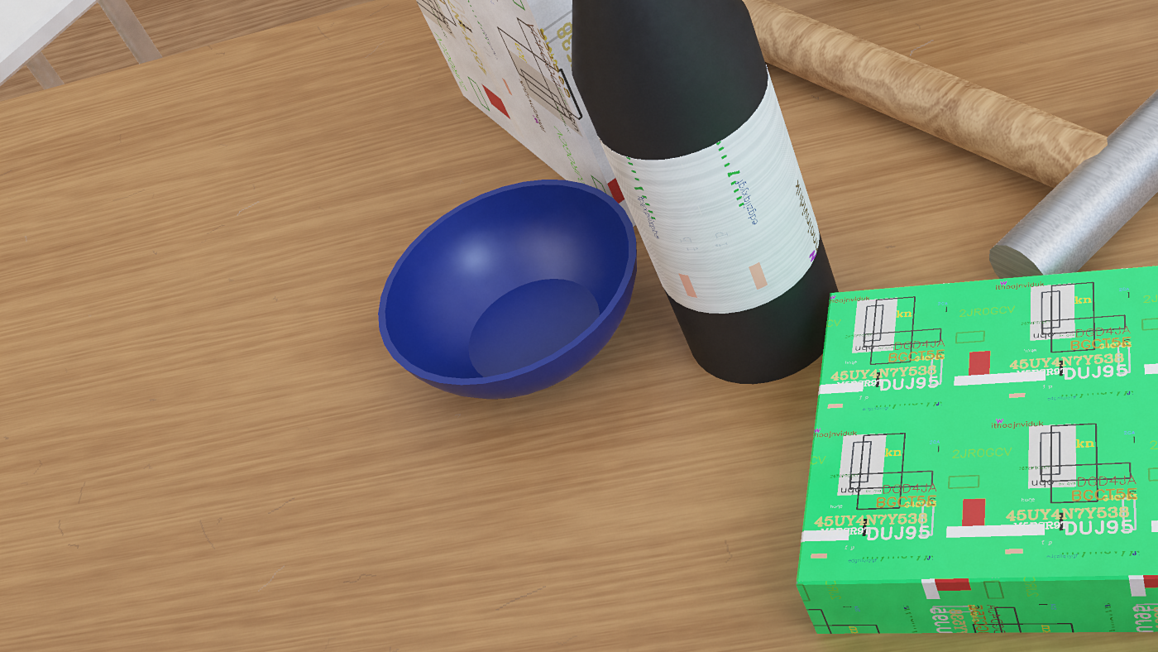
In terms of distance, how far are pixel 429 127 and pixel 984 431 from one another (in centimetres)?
35.0

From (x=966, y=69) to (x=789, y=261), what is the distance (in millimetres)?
165

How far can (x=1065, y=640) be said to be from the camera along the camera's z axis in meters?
0.487

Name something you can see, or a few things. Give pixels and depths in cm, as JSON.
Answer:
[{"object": "bowl", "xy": [511, 290], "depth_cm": 66.6}]

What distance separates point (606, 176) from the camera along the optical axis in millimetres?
650

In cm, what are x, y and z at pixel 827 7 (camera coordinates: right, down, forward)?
(11.2, -14.3, 72.7)

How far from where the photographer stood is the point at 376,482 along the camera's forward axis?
62.5 cm

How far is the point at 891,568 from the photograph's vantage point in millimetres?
487

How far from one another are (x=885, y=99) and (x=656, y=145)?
172 millimetres

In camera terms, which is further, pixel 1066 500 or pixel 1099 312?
pixel 1099 312

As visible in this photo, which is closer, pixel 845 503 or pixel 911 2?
pixel 845 503

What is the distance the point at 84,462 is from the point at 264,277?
0.373ft

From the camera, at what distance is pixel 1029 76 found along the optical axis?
654 millimetres

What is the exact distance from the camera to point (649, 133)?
50.8 cm

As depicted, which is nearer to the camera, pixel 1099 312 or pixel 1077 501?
pixel 1077 501

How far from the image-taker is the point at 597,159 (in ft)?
2.110

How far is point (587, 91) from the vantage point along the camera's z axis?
51.1 cm

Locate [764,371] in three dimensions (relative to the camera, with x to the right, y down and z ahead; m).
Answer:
(0.068, 0.017, 0.589)
